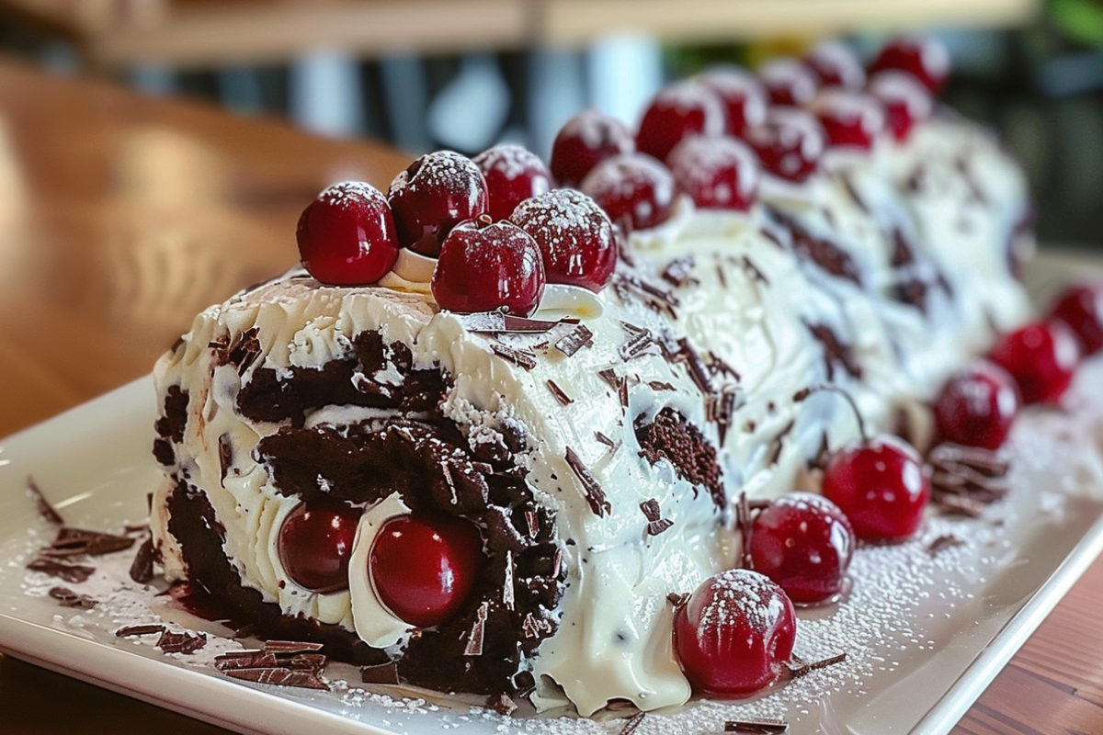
what depth is the chocolate shaving at x=279, y=677 at
344 millimeters
Please tell me whether the dark chocolate crumb at x=589, y=485 or the red maraschino cherry at x=875, y=480 is farther from the camera.
the red maraschino cherry
i need the depth for the glossy red cherry at x=734, y=634
352 millimeters
